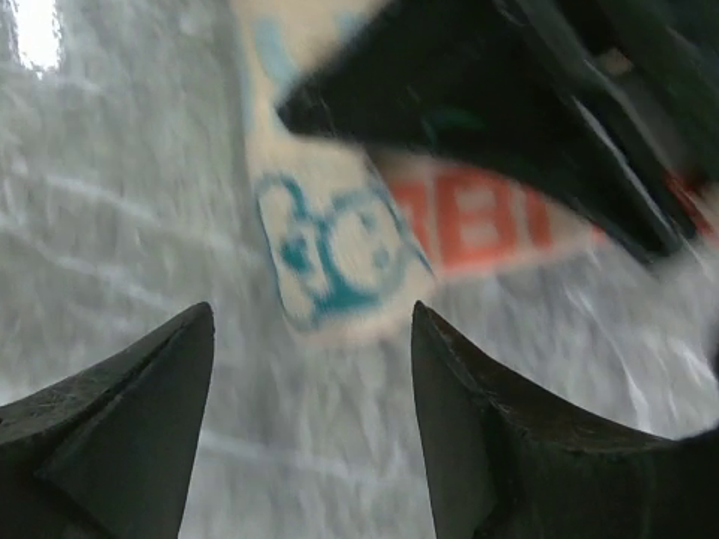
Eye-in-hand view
the surface at (26, 133) z-depth (inches): 7.9
the surface at (42, 226) z-depth (inches): 8.2
the surface at (242, 488) z-depth (inches): 10.1
the surface at (326, 320) z-depth (inches): 7.6
